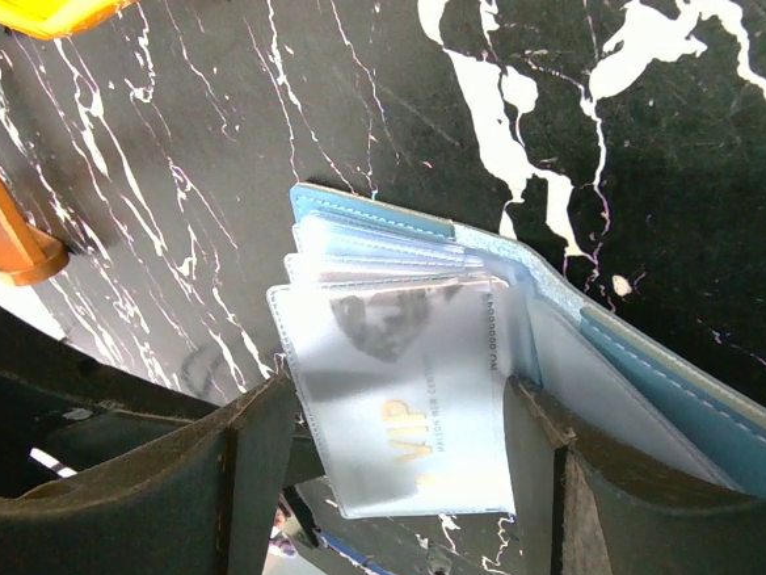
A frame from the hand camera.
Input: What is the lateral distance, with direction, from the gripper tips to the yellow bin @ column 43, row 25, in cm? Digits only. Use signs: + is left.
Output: 8
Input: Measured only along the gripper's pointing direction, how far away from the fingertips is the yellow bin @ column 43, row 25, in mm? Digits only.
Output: 62
